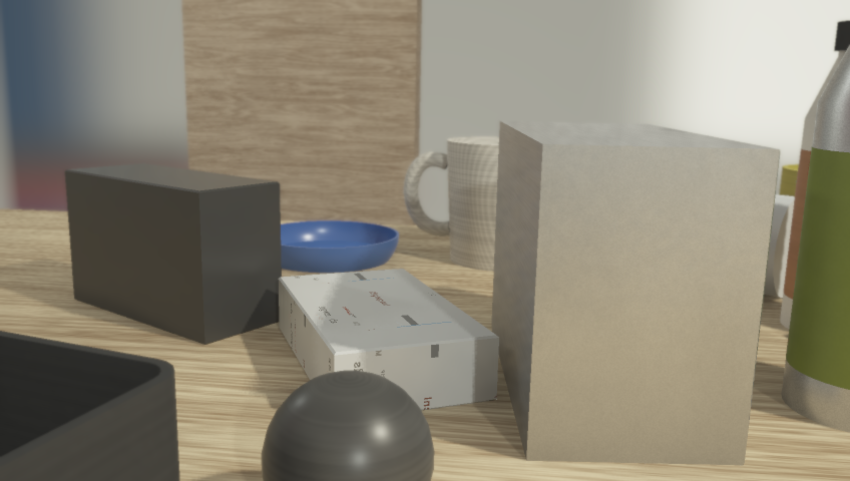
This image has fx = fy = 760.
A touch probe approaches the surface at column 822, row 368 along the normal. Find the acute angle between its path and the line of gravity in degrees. 90
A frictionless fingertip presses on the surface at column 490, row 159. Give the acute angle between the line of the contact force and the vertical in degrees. 88
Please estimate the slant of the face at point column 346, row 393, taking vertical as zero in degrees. 68
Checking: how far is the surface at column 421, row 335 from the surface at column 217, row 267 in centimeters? 11
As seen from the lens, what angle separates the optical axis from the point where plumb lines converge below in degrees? 78
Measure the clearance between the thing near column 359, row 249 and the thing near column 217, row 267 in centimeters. 7
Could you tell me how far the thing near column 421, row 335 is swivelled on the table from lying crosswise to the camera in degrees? 69
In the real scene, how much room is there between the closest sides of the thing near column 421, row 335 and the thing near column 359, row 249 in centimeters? 9
